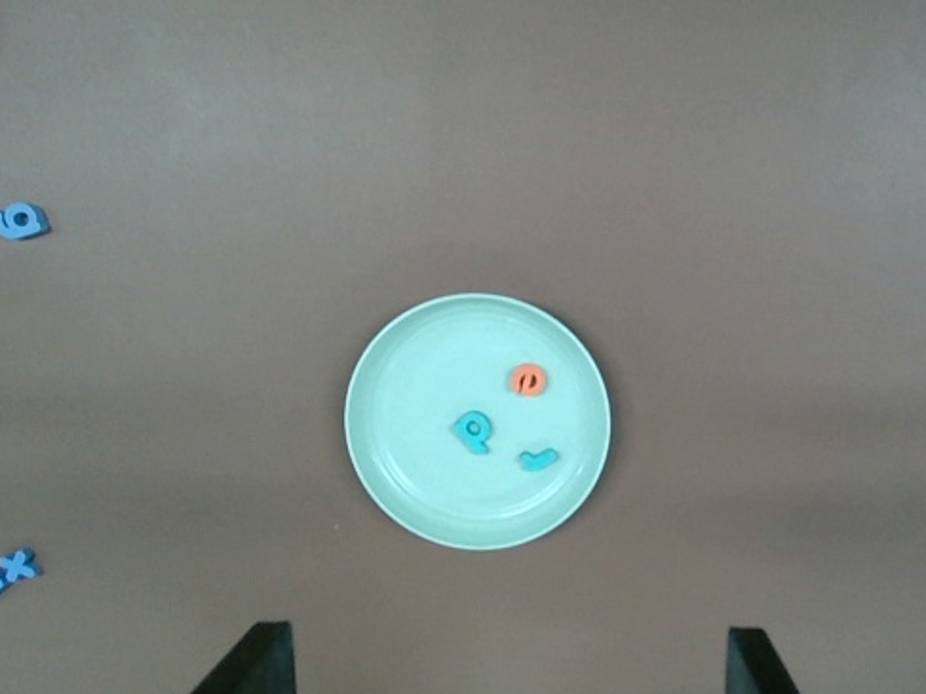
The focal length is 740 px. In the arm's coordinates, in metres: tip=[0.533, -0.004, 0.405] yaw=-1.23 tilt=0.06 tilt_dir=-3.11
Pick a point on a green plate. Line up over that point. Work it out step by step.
Green plate: pixel (411, 468)
Going straight down, the gripper lands at: (555, 364)
Gap right in the picture ~ -0.114 m
Gap up in the picture ~ -0.082 m
Picture right, in the arm's axes = (cos(yaw), sin(yaw)) = (cos(-1.23), sin(-1.23)) = (0.334, -0.942)
Picture up, in the arm's axes = (-sin(yaw), cos(yaw)) = (0.942, 0.334)
Move = gap right * picture right + gap up * picture up = -0.114 * (0.334, -0.942) + (-0.082) * (0.942, 0.334) = (-0.115, 0.080) m
New position = tip + move = (0.533, -0.004) + (-0.115, 0.080) = (0.418, 0.076) m
Length of the move = sqrt((-0.115)**2 + 0.080**2) = 0.140 m
Lined up to begin with (within 0.02 m)? 0.140 >= 0.02, so no
